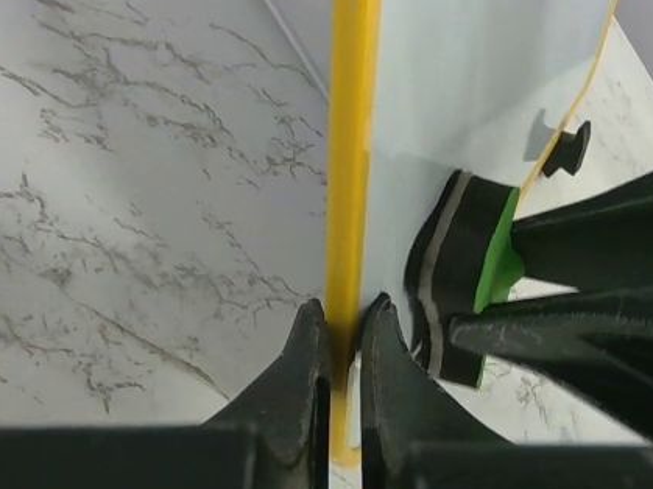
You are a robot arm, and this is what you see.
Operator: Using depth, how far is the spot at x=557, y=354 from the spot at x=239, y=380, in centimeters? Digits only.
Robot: 9.4
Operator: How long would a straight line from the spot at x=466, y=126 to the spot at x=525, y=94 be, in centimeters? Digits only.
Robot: 6.0
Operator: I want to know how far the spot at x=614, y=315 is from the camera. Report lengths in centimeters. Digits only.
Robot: 14.1
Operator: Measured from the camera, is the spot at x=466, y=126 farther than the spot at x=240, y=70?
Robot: nope
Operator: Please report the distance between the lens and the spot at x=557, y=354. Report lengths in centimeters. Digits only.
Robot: 16.4
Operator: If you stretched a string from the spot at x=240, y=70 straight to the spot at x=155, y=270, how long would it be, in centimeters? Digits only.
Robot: 8.4
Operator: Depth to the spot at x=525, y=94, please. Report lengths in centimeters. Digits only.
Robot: 20.3
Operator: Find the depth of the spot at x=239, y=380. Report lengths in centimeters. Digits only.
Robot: 18.9
